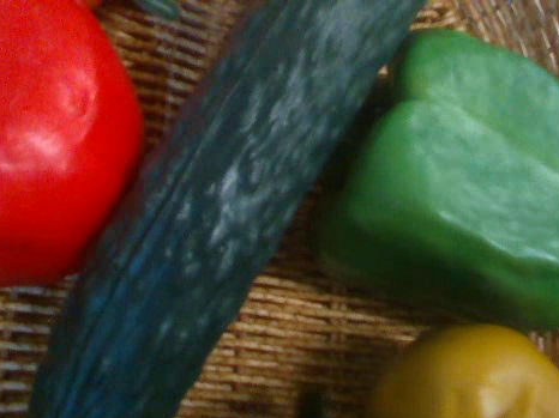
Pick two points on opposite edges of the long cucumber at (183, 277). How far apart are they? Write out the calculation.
Real size ≈ 3.6 cm
Opposite edges: (106, 230), (237, 310)
Size in pixels = sqrt((237 - 106)^2 + (310 - 230)^2) = 153 px
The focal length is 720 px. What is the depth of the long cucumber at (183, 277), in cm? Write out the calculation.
Depth = focal length * real size / size in pixels = 720 * 3.6 / 153 = 16.9 cm
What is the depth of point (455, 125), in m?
0.178
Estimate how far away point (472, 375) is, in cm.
17.6
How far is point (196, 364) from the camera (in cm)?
17.5
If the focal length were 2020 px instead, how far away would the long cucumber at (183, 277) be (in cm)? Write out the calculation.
Depth = focal length * real size / size in pixels = 2020 * 3.6 / 153 = 47.5 cm
